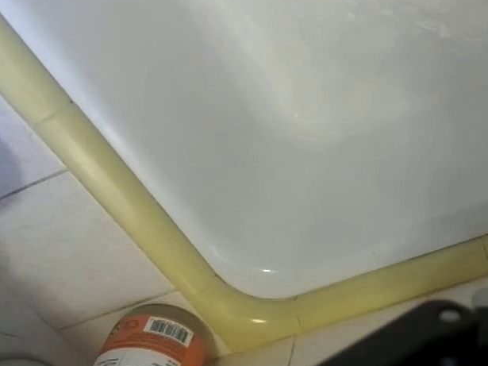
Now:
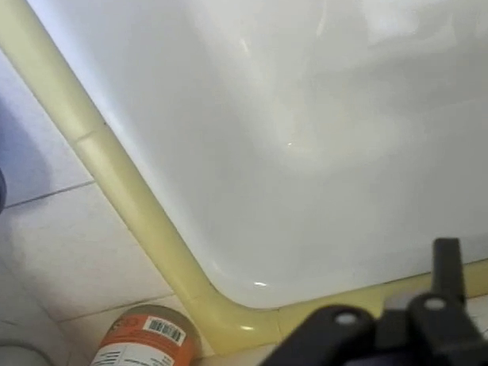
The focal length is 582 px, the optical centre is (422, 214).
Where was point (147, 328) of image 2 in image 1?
[148, 330]
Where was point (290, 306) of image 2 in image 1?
[308, 293]
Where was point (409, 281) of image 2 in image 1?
[439, 255]
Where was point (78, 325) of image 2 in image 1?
[80, 331]
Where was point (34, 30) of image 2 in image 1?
out of view
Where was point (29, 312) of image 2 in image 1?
[27, 321]
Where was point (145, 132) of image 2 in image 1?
[120, 109]
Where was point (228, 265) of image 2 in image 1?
[233, 253]
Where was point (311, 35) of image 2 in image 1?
out of view
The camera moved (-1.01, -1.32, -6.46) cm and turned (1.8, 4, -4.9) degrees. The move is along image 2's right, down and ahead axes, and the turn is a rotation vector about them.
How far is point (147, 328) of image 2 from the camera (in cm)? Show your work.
Same point in image 1: (148, 330)
Lens distortion: small
With the camera's turn undone = (148, 330) rotated by (-1.8, -4, 4.9) degrees = (84, 327)
Parallax in x = 84 - 147 = -63 px
Pixels from centre = 84 - 422 = -338 px
Depth = (focal length * move right - pixels from centre * move ahead) / parallax = (582 * (-1.01) - (-338) * (-6.46)) / (-63) = (-587.82 - 2183.48) / (-63) = -2771.3 / (-63) = 44.0 cm
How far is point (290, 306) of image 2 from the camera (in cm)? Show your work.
Same point in image 1: (308, 293)
Lens distortion: small
With the camera's turn undone = (308, 293) rotated by (-1.8, -4, 4.9) degrees = (257, 301)
Parallax in x = 257 - 290 = -33 px
Pixels from centre = 257 - 422 = -165 px
Depth = (focal length * move right - pixels from centre * move ahead) / parallax = (582 * (-1.01) - (-165) * (-6.46)) / (-33) = (-587.82 - 1065.9) / (-33) = -1653.72 / (-33) = 50.1 cm
